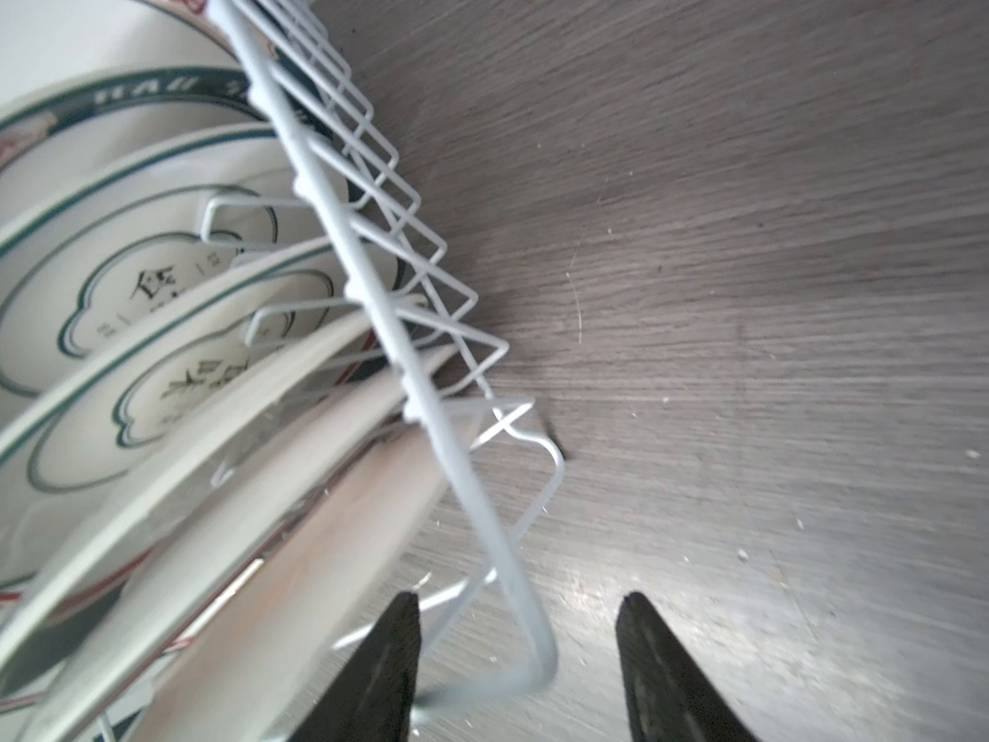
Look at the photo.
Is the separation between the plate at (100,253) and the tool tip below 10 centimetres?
no
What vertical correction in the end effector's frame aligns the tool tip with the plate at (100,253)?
6.3 centimetres up
